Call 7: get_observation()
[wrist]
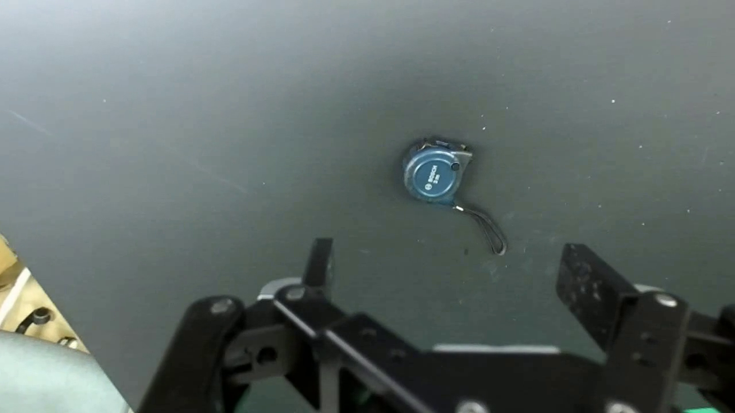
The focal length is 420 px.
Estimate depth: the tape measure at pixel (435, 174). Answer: From the viewpoint of this photo, the tape measure at pixel (435, 174) is 409 mm away.
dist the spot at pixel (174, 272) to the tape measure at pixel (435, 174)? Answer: Going straight from the spot at pixel (174, 272) to the tape measure at pixel (435, 174) covers 346 mm.
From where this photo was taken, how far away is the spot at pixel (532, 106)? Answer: In camera coordinates, the spot at pixel (532, 106) has a depth of 406 mm.
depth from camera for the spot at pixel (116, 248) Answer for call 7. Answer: The camera is separated from the spot at pixel (116, 248) by 507 mm.
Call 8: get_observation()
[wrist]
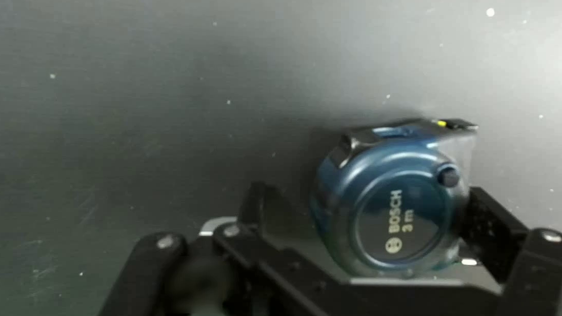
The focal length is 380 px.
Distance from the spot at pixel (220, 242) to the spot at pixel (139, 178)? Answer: The distance from the spot at pixel (139, 178) to the spot at pixel (220, 242) is 68 mm.
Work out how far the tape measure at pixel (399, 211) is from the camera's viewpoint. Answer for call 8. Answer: Judging by eye, the tape measure at pixel (399, 211) is 140 mm from the camera.
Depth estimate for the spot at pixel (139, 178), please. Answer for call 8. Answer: The estimated depth of the spot at pixel (139, 178) from the camera is 162 mm.
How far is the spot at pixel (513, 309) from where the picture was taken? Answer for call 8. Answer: The spot at pixel (513, 309) sits 76 mm from the camera.
